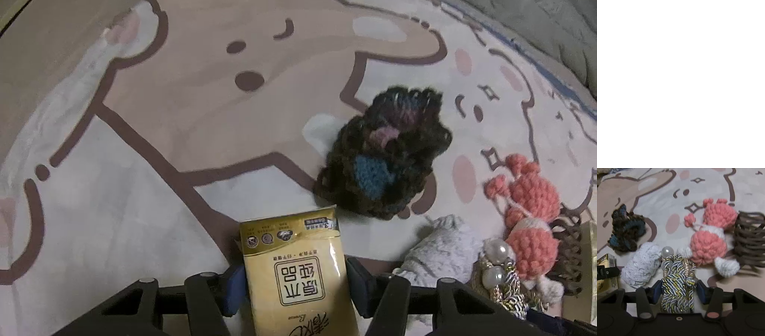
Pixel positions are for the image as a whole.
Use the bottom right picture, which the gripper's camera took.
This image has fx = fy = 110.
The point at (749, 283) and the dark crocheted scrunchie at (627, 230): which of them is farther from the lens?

The dark crocheted scrunchie at (627, 230)

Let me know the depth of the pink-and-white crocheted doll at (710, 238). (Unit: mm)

Around 145 mm

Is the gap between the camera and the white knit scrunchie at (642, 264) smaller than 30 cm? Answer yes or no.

Yes

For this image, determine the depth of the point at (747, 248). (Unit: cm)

Around 13.8 cm

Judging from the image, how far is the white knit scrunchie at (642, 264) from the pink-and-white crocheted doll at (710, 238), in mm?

Around 103 mm

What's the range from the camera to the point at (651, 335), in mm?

Around 40 mm

